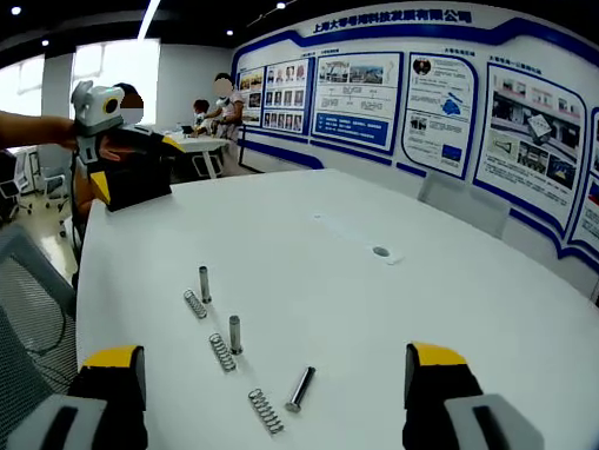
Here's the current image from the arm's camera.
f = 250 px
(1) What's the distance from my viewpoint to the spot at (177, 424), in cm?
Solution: 16
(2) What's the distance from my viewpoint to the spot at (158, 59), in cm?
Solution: 327
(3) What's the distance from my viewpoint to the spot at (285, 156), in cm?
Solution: 352
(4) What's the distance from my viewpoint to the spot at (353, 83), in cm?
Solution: 234
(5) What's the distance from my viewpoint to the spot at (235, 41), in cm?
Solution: 387
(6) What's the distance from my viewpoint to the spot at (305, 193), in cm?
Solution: 87
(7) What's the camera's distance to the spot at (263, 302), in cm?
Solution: 35
